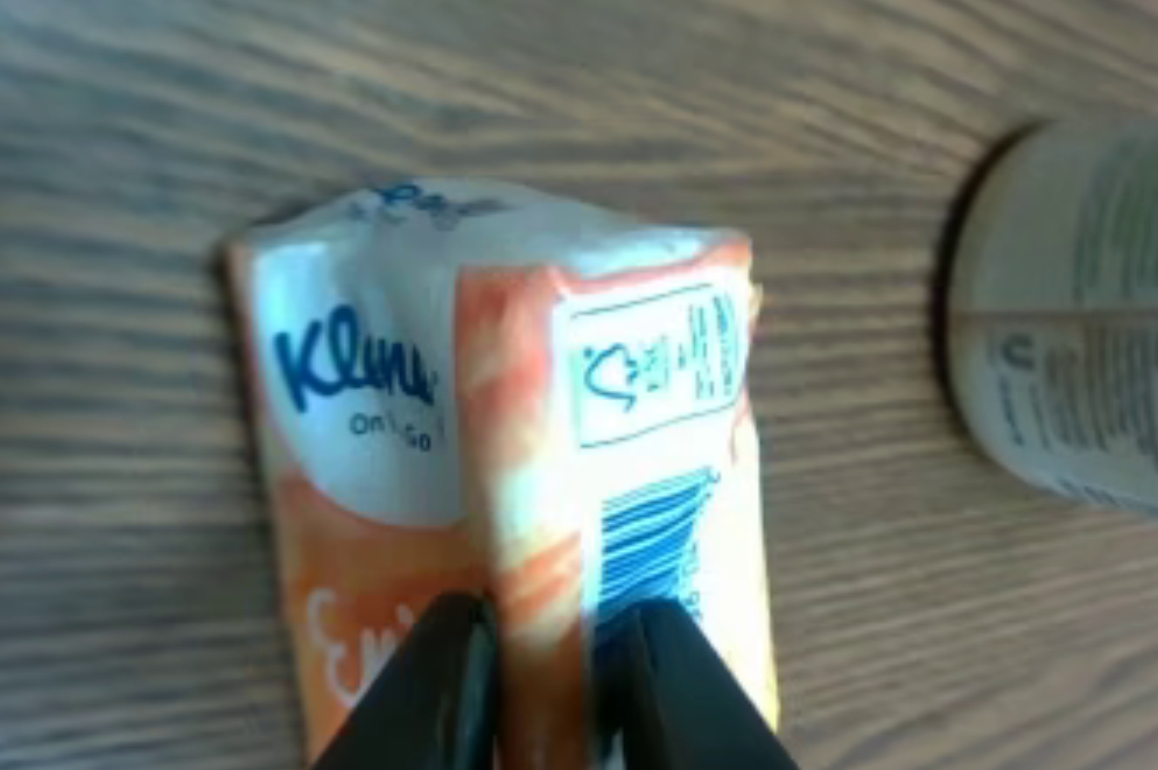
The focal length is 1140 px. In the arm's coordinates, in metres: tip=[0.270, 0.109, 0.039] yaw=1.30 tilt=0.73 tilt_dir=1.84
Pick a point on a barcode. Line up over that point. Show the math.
Barcode: at (655, 512)
Going straight down, the gripper lands at: (569, 656)
Error right in the image ≈ 0.005 m
Error up in the image ≈ 0.013 m
Image right, in the arm's axes = (cos(yaw), sin(yaw)) = (cos(1.30), sin(1.30)) = (0.267, 0.964)
Image up, in the arm's axes = (-sin(yaw), cos(yaw)) = (-0.964, 0.267)
Move = error right · image right + error up · image up = 0.005 · (0.267, 0.964) + 0.013 · (-0.964, 0.267) = (-0.011, 0.008) m
New position = tip + move = (0.270, 0.109) + (-0.011, 0.008) = (0.259, 0.117) m
Distance to move = √((-0.011)² + 0.008²) = 0.014 m
Already lined up (within 0.02 m)? 0.014 < 0.02, so yes
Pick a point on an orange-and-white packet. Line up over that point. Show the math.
Orange-and-white packet: at (498, 334)
Going straight down, the gripper lands at: (569, 656)
Error right in the image ≈ -0.008 m
Error up in the image ≈ 0.029 m
Image right, in the arm's axes = (cos(yaw), sin(yaw)) = (cos(1.30), sin(1.30)) = (0.267, 0.964)
Image up, in the arm's axes = (-sin(yaw), cos(yaw)) = (-0.964, 0.267)
Move = error right · image right + error up · image up = -0.008 · (0.267, 0.964) + 0.029 · (-0.964, 0.267) = (-0.030, 0.000) m
New position = tip + move = (0.270, 0.109) + (-0.030, 0.000) = (0.240, 0.109) m
Distance to move = √((-0.030)² + 0.000²) = 0.030 m
Already lined up (within 0.02 m)? 0.030 ≥ 0.02, so no
